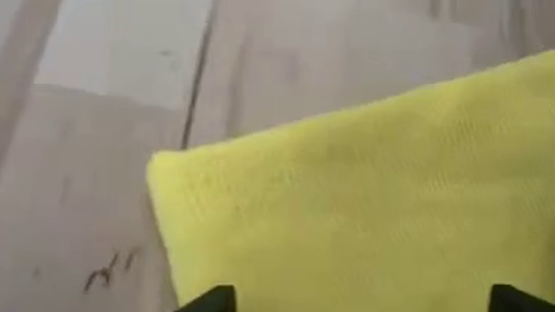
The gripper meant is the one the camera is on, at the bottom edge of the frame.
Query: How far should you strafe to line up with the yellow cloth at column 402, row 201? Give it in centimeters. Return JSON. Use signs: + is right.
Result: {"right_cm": 1.3}
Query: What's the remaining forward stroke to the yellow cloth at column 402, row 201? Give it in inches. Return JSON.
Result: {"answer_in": 1.7}
